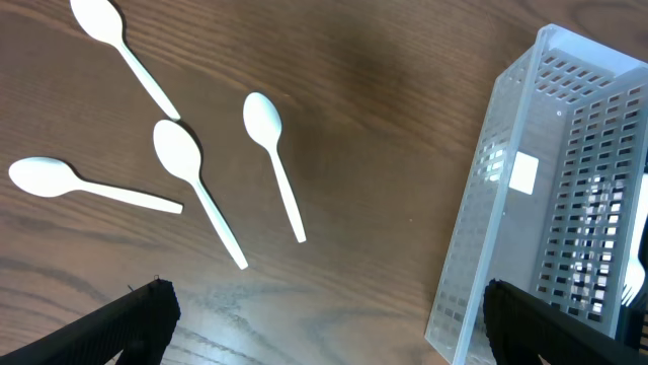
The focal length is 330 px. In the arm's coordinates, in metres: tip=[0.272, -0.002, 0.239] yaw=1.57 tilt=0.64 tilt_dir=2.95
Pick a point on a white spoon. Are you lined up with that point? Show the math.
White spoon: pixel (42, 175)
Where the gripper would land, going straight down: (290, 255)
Error right in the picture ≈ -0.244 m
Error up in the picture ≈ 0.074 m
Picture right, in the arm's axes = (cos(yaw), sin(yaw)) = (cos(1.57), sin(1.57)) = (0.001, 1.000)
Picture up, in the arm's axes = (-sin(yaw), cos(yaw)) = (-1.000, 0.001)
Move = error right × picture right + error up × picture up = -0.244 × (0.001, 1.000) + 0.074 × (-1.000, 0.001) = (-0.074, -0.244) m
Target = tip + move = (0.272, -0.002) + (-0.074, -0.244) = (0.198, -0.246) m
Length of the move = √((-0.074)² + (-0.244)²) = 0.255 m
Lined up (within 0.02 m)? 0.255 ≥ 0.02, so no
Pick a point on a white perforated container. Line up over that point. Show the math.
White perforated container: pixel (545, 219)
Where the gripper would land, going straight down: (290, 255)
Error right in the picture ≈ 0.293 m
Error up in the picture ≈ 0.042 m
Picture right, in the arm's axes = (cos(yaw), sin(yaw)) = (cos(1.57), sin(1.57)) = (0.001, 1.000)
Picture up, in the arm's axes = (-sin(yaw), cos(yaw)) = (-1.000, 0.001)
Move = error right × picture right + error up × picture up = 0.293 × (0.001, 1.000) + 0.042 × (-1.000, 0.001) = (-0.042, 0.293) m
Target = tip + move = (0.272, -0.002) + (-0.042, 0.293) = (0.230, 0.291) m
Length of the move = √((-0.042)² + 0.293²) = 0.296 m
Already lined up (within 0.02 m)? 0.296 ≥ 0.02, so no
